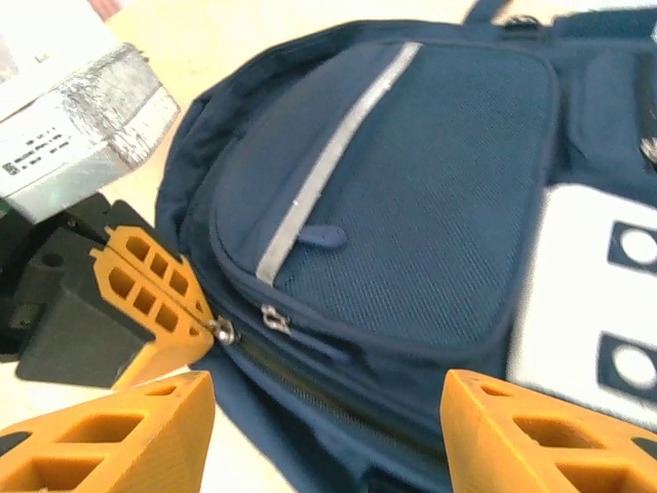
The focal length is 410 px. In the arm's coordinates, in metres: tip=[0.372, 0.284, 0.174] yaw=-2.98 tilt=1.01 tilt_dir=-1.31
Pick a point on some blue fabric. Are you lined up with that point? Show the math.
Blue fabric: at (324, 444)
Spot straight below the gripper: (364, 430)
Error right in the picture ≈ -0.019 m
Error up in the picture ≈ -0.004 m
Picture right, in the arm's axes = (cos(yaw), sin(yaw)) = (cos(-2.98), sin(-2.98)) = (-0.987, -0.161)
Picture up, in the arm's axes = (-sin(yaw), cos(yaw)) = (0.161, -0.987)
Move = error right * picture right + error up * picture up = -0.019 * (-0.987, -0.161) + (-0.004) * (0.161, -0.987) = (0.018, 0.007) m
New position = tip + move = (0.372, 0.284) + (0.018, 0.007) = (0.390, 0.291) m
Length of the move = sqrt(0.018^2 + 0.007^2) = 0.019 m
Lined up (within 0.02 m)? 0.019 < 0.02, so yes
